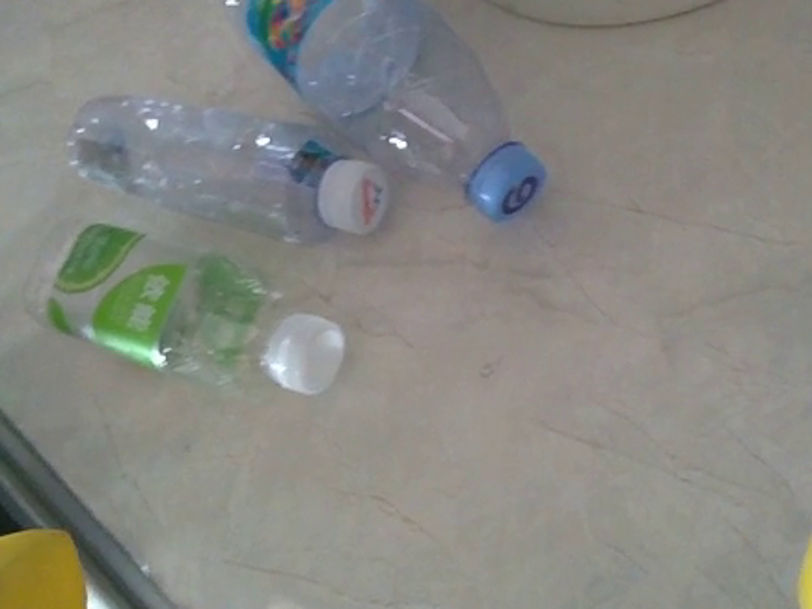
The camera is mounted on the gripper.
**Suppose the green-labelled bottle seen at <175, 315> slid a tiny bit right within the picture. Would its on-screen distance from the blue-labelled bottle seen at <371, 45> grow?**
No

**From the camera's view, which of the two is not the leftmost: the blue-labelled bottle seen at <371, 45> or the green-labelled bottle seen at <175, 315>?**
The blue-labelled bottle

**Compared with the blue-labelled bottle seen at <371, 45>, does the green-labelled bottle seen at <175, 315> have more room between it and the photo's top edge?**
Yes

